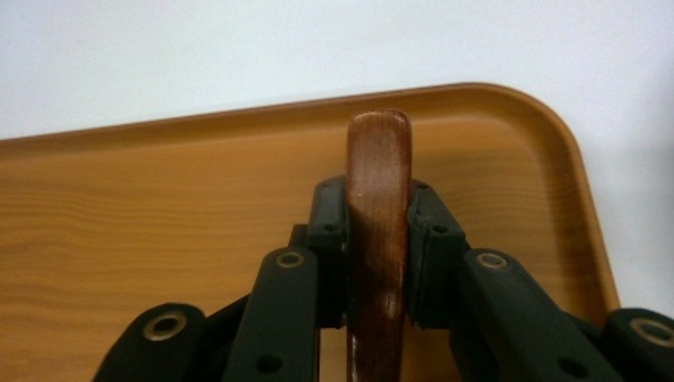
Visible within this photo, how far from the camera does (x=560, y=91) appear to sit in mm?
134

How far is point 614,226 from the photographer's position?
0.355 ft

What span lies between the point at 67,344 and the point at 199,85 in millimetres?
140

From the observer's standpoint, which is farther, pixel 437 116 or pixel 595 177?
pixel 437 116

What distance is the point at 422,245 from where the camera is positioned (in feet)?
0.25

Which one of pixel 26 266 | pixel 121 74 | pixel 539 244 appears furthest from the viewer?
pixel 121 74

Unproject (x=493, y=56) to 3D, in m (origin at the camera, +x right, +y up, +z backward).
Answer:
(0.069, 0.058, -0.150)

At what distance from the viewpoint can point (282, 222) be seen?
0.14 m

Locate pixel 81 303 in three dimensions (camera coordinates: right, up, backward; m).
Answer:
(-0.111, -0.049, -0.149)

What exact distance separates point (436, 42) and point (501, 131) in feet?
0.20

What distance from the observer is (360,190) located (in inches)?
3.29

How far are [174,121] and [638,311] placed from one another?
183 millimetres

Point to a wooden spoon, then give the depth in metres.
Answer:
[379,239], 0.083 metres

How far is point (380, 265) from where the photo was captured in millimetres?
82

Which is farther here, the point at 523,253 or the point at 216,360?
the point at 523,253

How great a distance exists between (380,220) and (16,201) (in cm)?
22.1

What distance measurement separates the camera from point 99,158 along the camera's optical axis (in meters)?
0.19

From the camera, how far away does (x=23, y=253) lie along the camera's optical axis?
173mm
